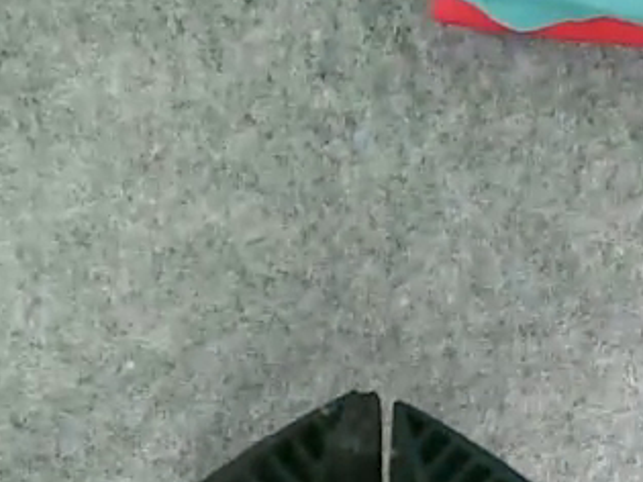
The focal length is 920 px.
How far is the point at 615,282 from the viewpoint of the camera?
226 mm

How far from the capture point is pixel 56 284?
0.235 metres

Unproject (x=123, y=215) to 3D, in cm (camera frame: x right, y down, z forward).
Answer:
(-4.7, -0.6, 23.0)

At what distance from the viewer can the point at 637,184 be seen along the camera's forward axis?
219 mm

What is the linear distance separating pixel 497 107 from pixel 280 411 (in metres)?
0.095

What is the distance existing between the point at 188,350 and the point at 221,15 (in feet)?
0.269

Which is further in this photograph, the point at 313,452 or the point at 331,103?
the point at 331,103

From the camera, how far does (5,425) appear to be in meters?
0.246

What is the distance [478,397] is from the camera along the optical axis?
0.773ft

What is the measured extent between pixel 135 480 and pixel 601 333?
0.415 feet

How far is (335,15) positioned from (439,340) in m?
0.083

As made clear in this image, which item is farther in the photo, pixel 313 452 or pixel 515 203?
pixel 515 203

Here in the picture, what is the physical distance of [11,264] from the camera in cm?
23.5

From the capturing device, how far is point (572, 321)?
0.750 feet

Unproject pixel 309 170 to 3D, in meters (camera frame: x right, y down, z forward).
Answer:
(-0.003, -0.017, 0.224)

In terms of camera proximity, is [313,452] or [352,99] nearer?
[313,452]

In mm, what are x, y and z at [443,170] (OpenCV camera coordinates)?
(29, -17, 221)

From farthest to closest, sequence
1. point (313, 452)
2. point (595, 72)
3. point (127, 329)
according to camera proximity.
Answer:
point (127, 329) → point (595, 72) → point (313, 452)

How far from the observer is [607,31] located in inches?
7.85

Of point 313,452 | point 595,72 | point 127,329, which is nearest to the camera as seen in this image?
point 313,452

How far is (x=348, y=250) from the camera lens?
0.747 feet

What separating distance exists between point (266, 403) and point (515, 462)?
68 mm
